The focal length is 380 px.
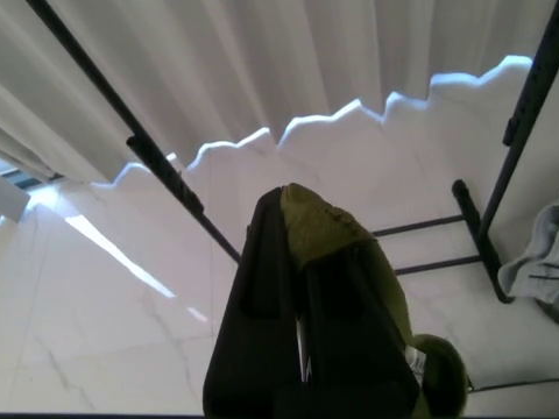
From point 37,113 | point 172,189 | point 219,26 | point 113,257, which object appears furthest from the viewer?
point 113,257

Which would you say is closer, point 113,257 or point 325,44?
point 325,44

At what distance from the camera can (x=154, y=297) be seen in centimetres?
137.5

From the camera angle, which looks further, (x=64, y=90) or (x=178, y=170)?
(x=178, y=170)

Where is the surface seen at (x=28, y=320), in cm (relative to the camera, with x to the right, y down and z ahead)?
(-102.1, 45.4, 145.8)

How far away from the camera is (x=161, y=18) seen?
1.145 metres

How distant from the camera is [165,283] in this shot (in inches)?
54.77

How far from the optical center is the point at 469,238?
1199 millimetres

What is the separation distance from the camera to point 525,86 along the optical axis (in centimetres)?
70.2

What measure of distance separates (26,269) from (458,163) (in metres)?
1.809

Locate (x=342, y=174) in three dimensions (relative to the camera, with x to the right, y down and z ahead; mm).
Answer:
(238, -133, 1443)

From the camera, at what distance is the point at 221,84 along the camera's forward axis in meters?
1.394

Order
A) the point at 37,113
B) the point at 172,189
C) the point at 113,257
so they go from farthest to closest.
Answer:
the point at 113,257 → the point at 37,113 → the point at 172,189

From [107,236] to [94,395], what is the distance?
626 mm

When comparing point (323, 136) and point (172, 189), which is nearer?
point (172, 189)

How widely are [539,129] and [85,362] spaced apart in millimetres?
1784

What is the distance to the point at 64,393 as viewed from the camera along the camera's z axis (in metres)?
1.262

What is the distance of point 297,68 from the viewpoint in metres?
1.384

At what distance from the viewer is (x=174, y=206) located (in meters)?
1.564

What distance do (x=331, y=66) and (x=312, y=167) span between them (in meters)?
0.373

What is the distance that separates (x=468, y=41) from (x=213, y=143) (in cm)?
104.6

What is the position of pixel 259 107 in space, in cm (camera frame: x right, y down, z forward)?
(-7.9, -39.5, 146.7)

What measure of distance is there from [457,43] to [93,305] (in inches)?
65.41
